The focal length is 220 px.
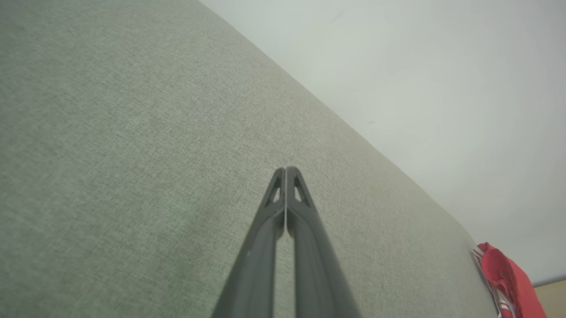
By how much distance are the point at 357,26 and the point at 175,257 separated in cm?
58.2

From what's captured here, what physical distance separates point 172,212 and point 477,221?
1046mm

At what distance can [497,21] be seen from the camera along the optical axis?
0.43 m

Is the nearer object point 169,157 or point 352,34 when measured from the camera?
point 169,157

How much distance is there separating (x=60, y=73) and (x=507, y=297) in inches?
27.85

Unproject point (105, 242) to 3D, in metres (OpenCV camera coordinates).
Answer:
(-0.098, 0.041, 0.114)

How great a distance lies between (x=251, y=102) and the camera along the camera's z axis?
0.25 meters

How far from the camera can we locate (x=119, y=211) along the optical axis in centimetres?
12.4

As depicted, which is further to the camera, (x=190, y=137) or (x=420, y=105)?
(x=420, y=105)

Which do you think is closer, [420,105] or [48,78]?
[48,78]

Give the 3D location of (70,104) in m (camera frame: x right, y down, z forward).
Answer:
(-0.144, -0.044, 0.138)

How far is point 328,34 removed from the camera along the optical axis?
1.673 ft

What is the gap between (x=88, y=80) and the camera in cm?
15.3

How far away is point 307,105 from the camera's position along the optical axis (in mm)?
357

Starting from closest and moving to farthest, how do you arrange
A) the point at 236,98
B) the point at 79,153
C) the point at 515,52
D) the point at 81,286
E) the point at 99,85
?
the point at 81,286 → the point at 79,153 → the point at 99,85 → the point at 236,98 → the point at 515,52

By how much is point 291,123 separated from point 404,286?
0.772ft

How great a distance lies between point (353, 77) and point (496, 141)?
1.516ft

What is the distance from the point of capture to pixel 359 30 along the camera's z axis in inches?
19.57

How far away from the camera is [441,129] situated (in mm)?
606

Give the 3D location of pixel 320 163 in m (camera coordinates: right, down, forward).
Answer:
(0.046, -0.006, 0.267)

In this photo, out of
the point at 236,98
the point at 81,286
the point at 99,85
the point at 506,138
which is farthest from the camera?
the point at 506,138

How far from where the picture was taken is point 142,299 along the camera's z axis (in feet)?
0.37

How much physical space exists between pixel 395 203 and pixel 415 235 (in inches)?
2.17
